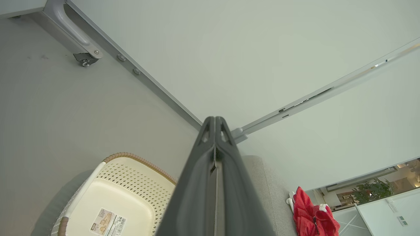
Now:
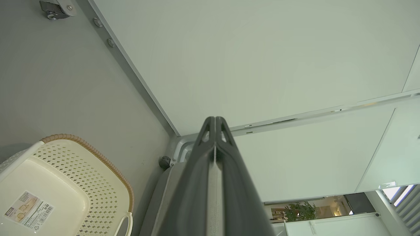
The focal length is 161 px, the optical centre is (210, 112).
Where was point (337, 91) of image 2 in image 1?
[371, 44]
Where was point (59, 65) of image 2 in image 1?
[102, 101]
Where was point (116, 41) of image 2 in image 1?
[140, 68]
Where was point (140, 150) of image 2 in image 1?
[185, 158]
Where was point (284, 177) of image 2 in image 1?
[339, 154]
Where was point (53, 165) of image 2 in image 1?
[117, 183]
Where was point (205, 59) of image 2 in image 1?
[220, 57]
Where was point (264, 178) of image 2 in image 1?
[317, 161]
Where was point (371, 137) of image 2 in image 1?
out of view
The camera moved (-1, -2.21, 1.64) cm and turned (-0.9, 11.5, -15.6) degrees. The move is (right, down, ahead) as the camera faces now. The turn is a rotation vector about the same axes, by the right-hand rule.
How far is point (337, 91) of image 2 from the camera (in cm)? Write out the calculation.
Same point in image 1: (371, 44)
Lens distortion: too large to triangulate
Depth by eye ~ 70.9 cm
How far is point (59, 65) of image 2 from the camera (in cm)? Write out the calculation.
Same point in image 1: (102, 101)
Lens distortion: too large to triangulate
Depth by eye ~ 45.9 cm
